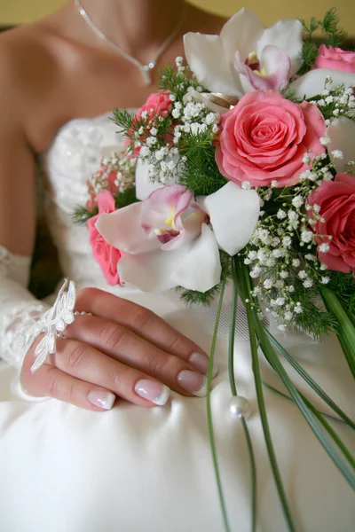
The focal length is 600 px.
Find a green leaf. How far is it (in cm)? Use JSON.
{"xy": [260, 395], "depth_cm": 29.1}
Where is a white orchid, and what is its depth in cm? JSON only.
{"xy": [179, 236], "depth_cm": 31.7}
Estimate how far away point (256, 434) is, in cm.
31.8
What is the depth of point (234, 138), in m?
0.306
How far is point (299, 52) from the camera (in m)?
0.350
